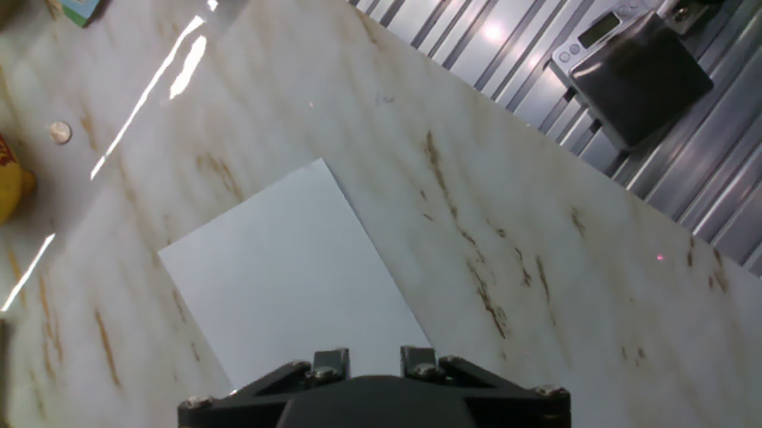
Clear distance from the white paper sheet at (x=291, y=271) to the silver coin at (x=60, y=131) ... 6 inches
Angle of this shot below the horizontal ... 84°
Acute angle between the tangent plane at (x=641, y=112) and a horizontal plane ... 3°
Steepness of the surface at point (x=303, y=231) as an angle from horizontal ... 1°
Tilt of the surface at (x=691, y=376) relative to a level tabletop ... 0°
